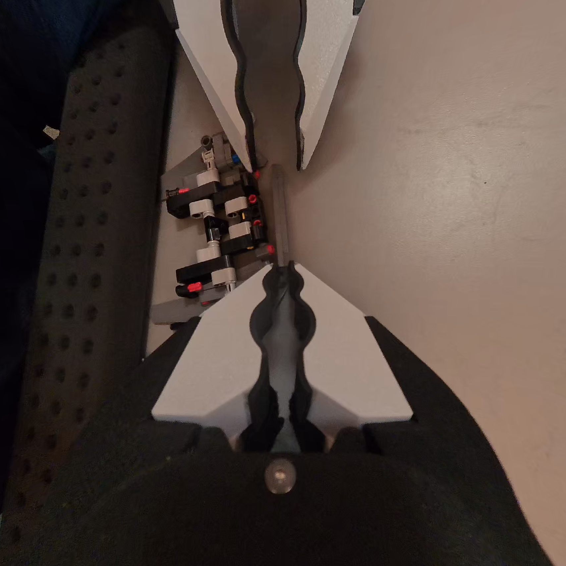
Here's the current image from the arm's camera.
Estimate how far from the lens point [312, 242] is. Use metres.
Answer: 0.160
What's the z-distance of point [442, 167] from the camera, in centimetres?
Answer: 14.3
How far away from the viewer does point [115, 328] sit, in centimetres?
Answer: 17.4
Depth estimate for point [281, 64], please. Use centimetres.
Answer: 18.3
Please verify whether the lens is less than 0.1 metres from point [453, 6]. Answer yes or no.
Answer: No.
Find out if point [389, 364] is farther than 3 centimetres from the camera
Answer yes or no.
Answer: Yes.
